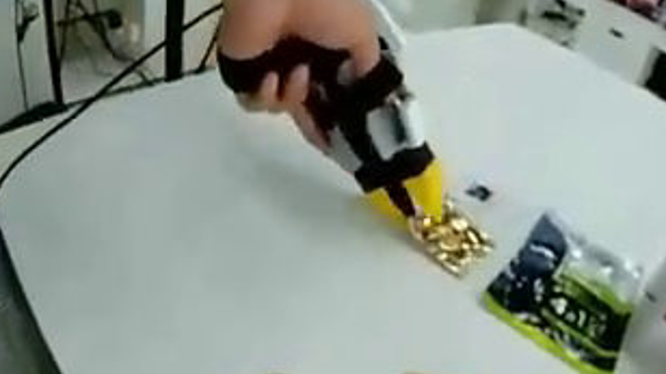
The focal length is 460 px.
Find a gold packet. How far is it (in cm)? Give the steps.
Position in the image: (450, 241)
Opposite edges: (429, 216), (474, 261)
Size in the image = √((474 − 429)² + (261 − 216)²) = 64 px
Actual size ≈ 5.1 cm
Distance from the camera = focal length × actual size ÷ size in the image = 460 × 5.1 ÷ 64 = 36.7 cm
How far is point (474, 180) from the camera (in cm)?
44.7
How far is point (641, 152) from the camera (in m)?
0.612
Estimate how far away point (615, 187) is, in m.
0.499
